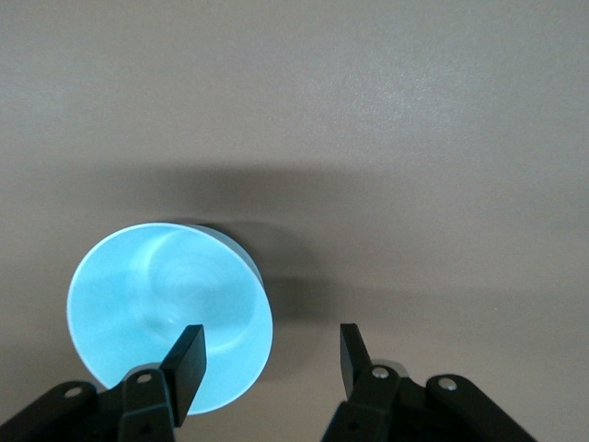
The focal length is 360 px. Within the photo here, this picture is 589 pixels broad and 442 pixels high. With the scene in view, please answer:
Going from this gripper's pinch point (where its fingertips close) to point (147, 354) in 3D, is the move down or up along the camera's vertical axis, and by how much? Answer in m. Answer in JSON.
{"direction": "down", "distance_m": 0.028}

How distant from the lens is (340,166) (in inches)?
8.35

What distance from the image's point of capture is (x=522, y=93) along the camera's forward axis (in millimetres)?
197

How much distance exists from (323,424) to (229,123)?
0.696ft

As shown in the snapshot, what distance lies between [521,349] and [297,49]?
233mm

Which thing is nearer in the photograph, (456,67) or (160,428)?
(160,428)

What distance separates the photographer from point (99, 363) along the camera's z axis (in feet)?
0.71

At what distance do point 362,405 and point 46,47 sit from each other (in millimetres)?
252

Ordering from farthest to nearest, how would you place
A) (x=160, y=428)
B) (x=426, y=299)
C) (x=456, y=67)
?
(x=426, y=299) > (x=456, y=67) > (x=160, y=428)

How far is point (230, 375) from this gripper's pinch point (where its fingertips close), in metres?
0.07

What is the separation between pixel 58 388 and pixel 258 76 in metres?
0.17

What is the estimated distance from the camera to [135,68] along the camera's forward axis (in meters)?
0.21

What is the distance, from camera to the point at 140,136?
21.6 centimetres

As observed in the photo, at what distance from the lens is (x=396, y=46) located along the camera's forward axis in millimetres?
197

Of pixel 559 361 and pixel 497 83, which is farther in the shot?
pixel 559 361

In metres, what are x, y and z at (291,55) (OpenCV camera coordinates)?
(-0.003, -0.095, 0.201)

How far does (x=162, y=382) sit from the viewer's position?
107mm

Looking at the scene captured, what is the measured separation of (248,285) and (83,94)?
0.507ft

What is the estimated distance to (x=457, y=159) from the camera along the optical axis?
207mm

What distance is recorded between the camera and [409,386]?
114 mm

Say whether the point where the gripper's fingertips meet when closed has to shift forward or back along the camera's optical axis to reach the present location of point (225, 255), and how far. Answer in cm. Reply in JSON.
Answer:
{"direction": "forward", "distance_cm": 6.3}

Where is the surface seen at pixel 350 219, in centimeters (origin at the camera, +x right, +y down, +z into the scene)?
(3.3, -0.2, 21.8)

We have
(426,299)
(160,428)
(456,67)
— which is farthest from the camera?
(426,299)

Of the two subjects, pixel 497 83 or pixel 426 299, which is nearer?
pixel 497 83

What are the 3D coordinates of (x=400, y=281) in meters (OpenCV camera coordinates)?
(0.065, 0.037, 0.224)

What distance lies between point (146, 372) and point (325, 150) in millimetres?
149

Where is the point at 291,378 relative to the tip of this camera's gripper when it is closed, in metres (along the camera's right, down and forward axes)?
(0.007, 0.047, 0.079)
